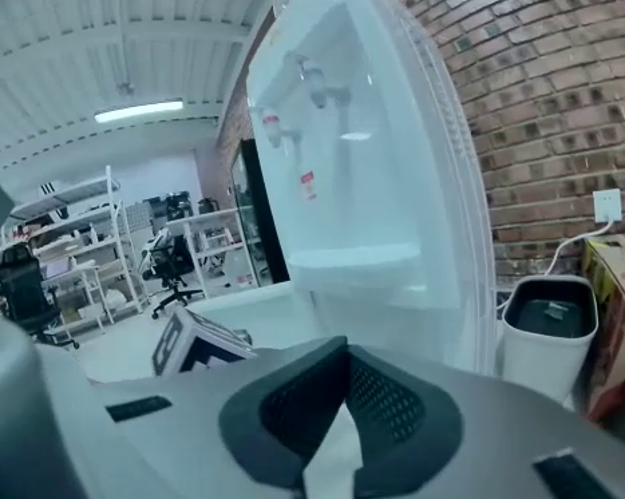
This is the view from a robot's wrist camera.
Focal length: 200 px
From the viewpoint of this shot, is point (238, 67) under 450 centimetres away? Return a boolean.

True

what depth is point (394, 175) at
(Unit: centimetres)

16.9 centimetres

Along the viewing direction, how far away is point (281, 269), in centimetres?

108.3 centimetres

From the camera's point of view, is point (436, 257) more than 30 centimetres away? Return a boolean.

False

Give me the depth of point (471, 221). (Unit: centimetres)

18.2 centimetres

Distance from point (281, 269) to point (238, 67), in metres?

2.384 metres

